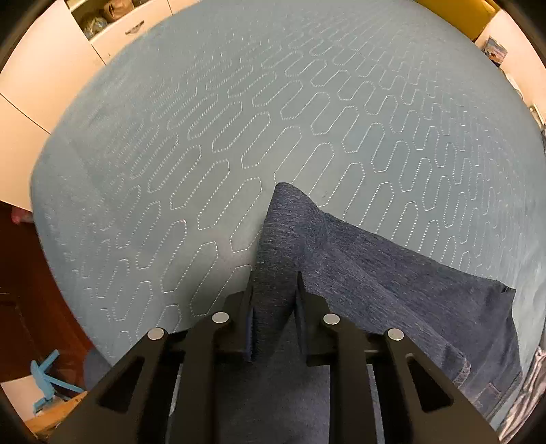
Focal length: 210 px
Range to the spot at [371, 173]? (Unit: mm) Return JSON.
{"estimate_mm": 188}

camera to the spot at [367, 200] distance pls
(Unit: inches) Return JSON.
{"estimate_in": 7.2}

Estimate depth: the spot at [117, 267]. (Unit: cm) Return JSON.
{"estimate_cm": 17.0}

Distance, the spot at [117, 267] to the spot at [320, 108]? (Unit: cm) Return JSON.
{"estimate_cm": 27.3}

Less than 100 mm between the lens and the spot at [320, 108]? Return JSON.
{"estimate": false}

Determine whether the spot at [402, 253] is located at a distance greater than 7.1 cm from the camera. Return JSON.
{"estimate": true}

